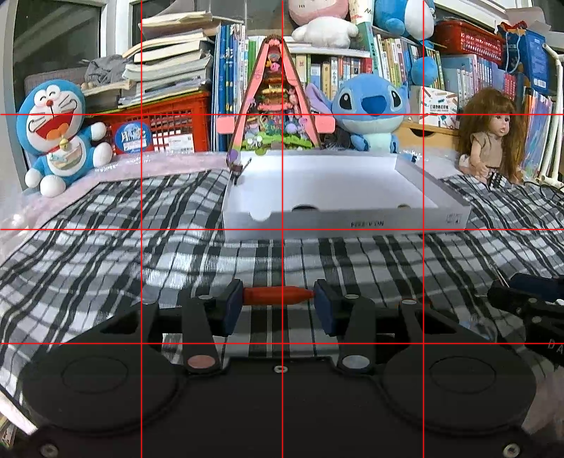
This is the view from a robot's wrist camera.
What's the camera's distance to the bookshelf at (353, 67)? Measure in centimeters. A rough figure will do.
~51 cm.
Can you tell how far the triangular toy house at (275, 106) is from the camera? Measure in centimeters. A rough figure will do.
~44 cm.
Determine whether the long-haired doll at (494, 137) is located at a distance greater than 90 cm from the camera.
No.
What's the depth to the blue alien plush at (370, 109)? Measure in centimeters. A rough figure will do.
~42 cm.
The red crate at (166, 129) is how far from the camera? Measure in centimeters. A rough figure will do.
~52 cm.
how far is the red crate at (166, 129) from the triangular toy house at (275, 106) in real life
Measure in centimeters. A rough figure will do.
~26 cm.
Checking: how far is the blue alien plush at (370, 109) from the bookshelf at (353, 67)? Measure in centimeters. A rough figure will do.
~17 cm.
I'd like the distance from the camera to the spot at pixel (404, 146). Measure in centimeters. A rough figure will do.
~55 cm.
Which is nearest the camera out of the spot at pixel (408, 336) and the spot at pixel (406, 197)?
The spot at pixel (408, 336).
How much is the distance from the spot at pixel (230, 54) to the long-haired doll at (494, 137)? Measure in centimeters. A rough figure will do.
~62 cm.
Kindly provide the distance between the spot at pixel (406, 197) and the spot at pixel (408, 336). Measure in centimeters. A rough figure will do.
~33 cm.
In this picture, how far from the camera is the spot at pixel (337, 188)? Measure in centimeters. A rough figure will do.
~38 cm.
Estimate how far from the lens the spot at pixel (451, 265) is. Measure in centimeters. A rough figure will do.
~22 cm.
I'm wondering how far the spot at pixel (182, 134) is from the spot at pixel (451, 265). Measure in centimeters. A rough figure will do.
~55 cm.
